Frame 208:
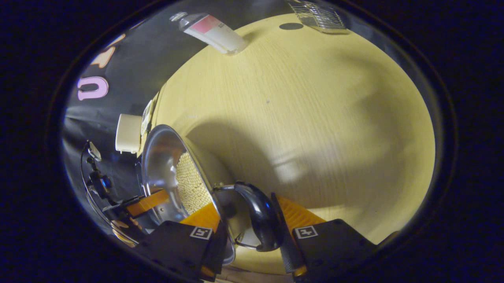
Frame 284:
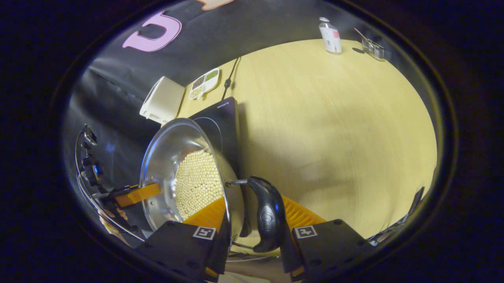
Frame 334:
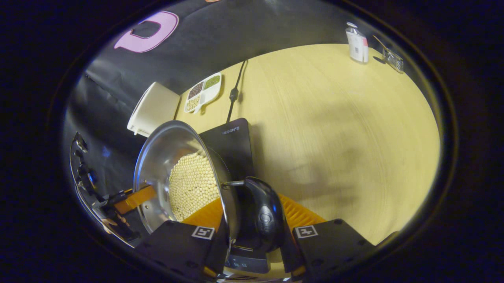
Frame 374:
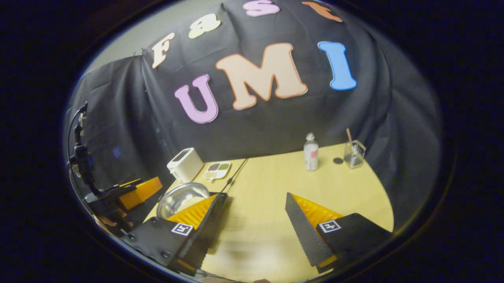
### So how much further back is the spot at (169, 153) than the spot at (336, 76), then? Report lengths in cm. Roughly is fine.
36 centimeters.

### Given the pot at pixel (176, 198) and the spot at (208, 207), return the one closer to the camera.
The spot at (208, 207).

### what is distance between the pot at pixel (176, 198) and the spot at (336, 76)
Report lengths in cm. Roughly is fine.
98 centimeters.

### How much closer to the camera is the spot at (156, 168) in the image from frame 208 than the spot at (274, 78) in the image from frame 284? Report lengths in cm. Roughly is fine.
9 centimeters.

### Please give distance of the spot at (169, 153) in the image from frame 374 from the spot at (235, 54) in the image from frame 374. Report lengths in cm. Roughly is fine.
83 centimeters.

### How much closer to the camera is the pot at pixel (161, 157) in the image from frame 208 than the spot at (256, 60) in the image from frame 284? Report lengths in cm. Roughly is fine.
16 centimeters.

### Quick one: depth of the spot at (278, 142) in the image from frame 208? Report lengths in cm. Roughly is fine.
14 centimeters.

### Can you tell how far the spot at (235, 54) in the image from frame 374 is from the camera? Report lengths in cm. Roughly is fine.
43 centimeters.

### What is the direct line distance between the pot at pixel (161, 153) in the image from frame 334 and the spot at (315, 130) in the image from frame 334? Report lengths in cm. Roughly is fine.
29 centimeters.

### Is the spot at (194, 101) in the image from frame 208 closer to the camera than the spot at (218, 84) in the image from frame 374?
Yes.

